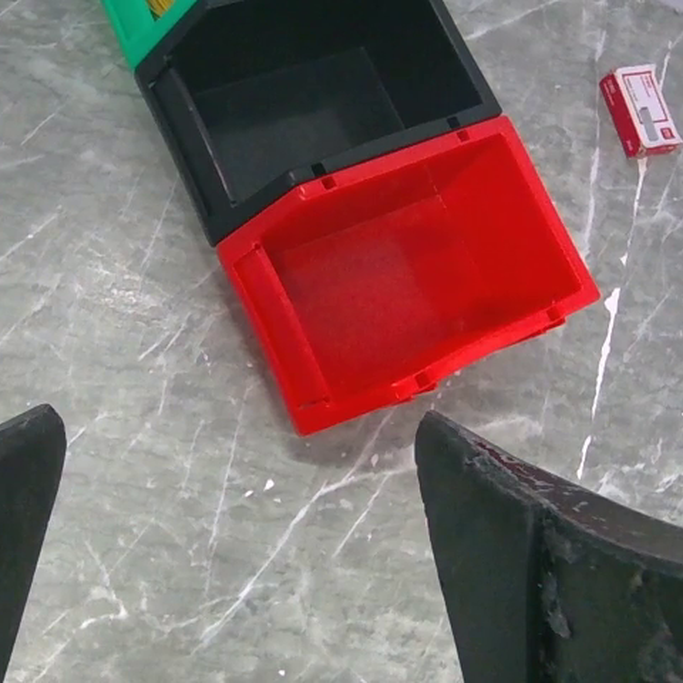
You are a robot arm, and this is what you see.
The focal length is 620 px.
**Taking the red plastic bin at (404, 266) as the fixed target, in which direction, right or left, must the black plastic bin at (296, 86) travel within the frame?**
Right.

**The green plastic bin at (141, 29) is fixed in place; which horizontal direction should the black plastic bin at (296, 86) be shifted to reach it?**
Left.

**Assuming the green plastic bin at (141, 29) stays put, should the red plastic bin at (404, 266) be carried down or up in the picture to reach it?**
Up.

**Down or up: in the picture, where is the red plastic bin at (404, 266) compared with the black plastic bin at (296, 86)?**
Down.

